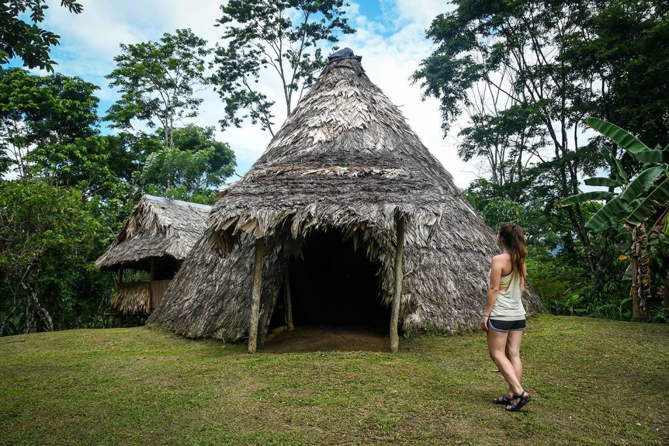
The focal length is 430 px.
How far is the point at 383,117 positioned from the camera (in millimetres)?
7492

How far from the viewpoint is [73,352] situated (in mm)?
5582

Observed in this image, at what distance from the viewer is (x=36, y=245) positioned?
28.4ft

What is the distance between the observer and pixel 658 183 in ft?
19.9

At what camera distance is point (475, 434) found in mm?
2719

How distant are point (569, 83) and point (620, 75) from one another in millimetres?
1711

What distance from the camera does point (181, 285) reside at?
7.27m

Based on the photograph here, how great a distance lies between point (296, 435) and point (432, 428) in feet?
2.93

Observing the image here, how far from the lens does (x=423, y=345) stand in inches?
208

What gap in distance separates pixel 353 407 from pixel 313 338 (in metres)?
2.53

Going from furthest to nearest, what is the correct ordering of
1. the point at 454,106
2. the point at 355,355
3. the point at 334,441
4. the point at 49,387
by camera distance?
1. the point at 454,106
2. the point at 355,355
3. the point at 49,387
4. the point at 334,441

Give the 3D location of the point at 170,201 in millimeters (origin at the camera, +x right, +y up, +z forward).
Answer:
(-4418, 582, 11578)

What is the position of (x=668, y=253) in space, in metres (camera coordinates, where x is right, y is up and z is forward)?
(4.68, -0.42, 6.02)

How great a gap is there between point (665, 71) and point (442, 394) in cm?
843

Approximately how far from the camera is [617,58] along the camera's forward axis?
31.3 ft

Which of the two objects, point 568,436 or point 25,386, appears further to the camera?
point 25,386

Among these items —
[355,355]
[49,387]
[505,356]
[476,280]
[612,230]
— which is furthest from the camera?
[612,230]

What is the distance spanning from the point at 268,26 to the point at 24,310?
1321cm

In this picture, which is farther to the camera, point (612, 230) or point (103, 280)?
point (103, 280)

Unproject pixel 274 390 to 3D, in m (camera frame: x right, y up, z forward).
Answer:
(-0.50, -1.40, 3.59)

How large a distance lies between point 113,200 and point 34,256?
5.62 metres

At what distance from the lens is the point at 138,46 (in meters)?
18.8

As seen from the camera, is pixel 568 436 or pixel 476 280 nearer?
pixel 568 436
